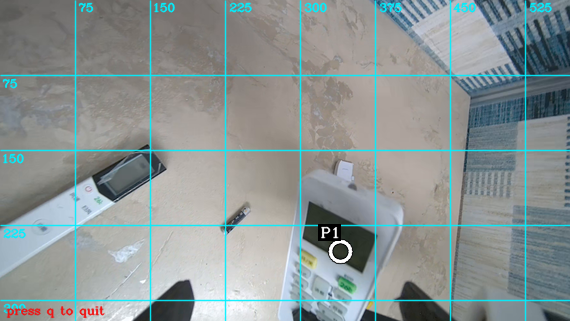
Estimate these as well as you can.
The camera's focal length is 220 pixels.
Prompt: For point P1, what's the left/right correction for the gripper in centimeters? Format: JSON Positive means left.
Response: {"left_cm": -2.6}

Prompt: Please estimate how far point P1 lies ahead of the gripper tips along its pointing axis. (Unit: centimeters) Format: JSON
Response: {"result_cm": 2.5}

